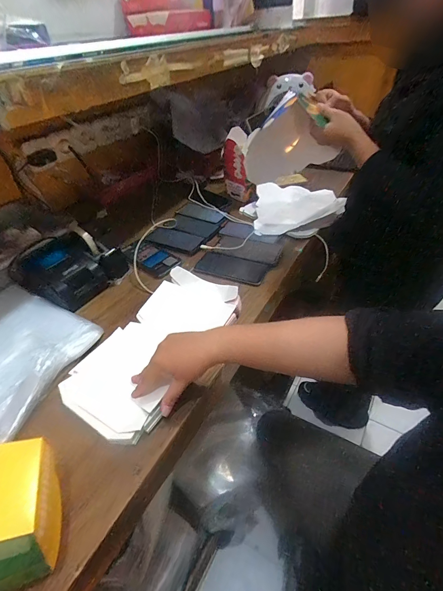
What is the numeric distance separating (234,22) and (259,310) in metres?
0.960

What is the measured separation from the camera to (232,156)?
876mm

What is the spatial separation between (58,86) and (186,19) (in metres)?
0.617

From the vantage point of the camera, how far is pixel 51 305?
64.3 cm

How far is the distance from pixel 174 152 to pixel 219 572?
4.256 ft

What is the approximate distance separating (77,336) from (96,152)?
0.597 metres

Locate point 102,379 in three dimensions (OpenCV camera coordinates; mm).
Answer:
(-196, 138, 502)

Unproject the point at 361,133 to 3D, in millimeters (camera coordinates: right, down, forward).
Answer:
(278, -323, 610)

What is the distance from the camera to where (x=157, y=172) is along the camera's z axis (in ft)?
3.248

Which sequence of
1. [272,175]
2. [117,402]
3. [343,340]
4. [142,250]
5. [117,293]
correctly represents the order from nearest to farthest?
1. [343,340]
2. [117,402]
3. [117,293]
4. [142,250]
5. [272,175]

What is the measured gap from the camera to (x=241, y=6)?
94.0cm

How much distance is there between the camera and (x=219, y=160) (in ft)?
3.082

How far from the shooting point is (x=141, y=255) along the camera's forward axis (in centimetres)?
75.2

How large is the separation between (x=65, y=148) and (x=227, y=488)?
100.5 cm

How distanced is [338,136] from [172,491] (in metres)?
0.944

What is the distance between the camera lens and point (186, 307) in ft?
1.999

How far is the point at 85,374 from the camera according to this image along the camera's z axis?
510 mm

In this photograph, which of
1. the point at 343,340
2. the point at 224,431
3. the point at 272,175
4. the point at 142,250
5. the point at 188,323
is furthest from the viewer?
the point at 272,175

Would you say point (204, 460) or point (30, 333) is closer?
point (30, 333)

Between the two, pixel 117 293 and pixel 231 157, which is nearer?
pixel 117 293

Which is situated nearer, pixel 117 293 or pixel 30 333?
pixel 30 333

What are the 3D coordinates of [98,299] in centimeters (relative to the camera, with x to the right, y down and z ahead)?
(-26.9, 0.8, 66.8)

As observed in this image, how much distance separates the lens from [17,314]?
0.627 m
